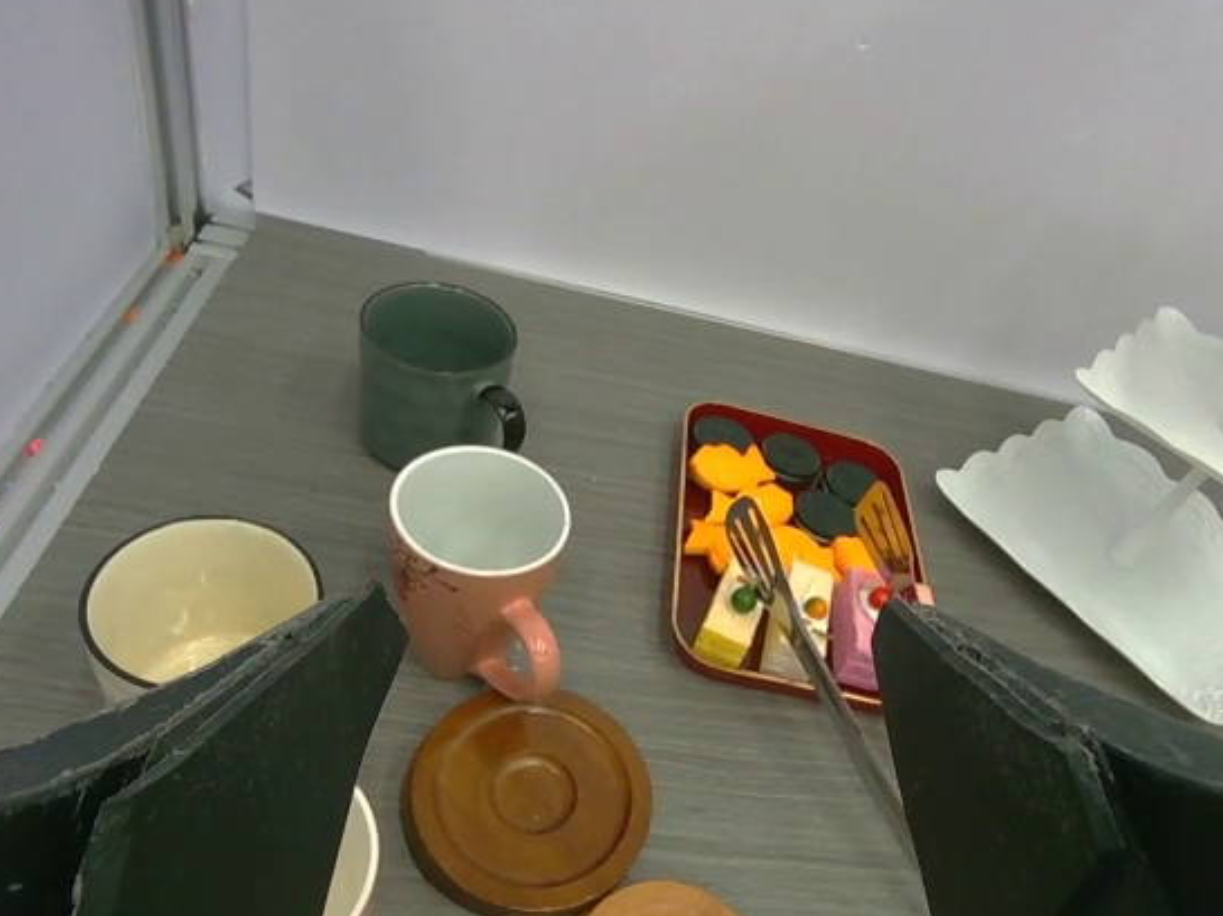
### If the robot visits the dark green mug at pixel [437, 343] first and then the cream mug at pixel [193, 587], which way does it travel between them, left or right?
Left.

### After rotating the picture a whole turn, is the dark green mug at pixel [437, 343] on the right or left of the cream mug at pixel [193, 587]?
Right.

### Compared with the cream mug at pixel [193, 587], does the dark green mug at pixel [437, 343] have more room between it and the photo's bottom edge?
Yes.

